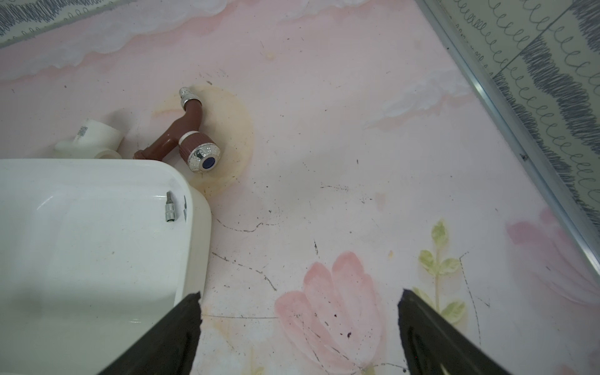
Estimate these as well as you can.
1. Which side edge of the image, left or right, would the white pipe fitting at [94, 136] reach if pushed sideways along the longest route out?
right
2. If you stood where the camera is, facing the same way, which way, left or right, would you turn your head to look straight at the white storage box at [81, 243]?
left
